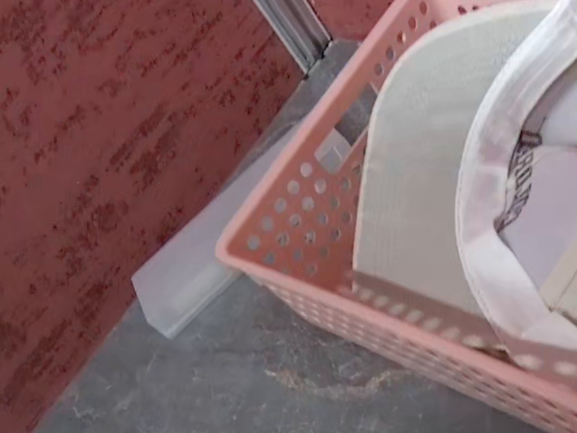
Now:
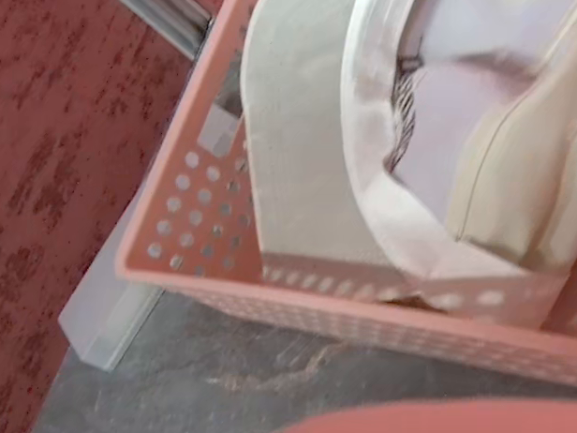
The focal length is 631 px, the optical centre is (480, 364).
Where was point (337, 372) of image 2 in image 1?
[397, 397]
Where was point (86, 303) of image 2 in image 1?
[166, 270]
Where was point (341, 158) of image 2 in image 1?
[451, 207]
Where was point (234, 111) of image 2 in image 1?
[348, 135]
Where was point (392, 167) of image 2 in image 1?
[500, 228]
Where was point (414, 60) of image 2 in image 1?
[534, 136]
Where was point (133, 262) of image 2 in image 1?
[233, 248]
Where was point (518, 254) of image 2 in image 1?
out of view
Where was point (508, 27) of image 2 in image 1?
out of view
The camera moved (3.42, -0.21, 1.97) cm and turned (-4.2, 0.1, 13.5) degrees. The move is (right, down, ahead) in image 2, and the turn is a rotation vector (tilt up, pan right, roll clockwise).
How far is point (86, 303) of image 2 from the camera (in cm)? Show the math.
Match in image 1: (166, 270)
Lens distortion: small, but non-square pixels can throw off triangulation
Depth ≈ 50.3 cm
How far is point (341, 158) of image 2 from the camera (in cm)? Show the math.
Match in image 1: (451, 207)
Lens distortion: small, but non-square pixels can throw off triangulation
Depth ≈ 33.7 cm
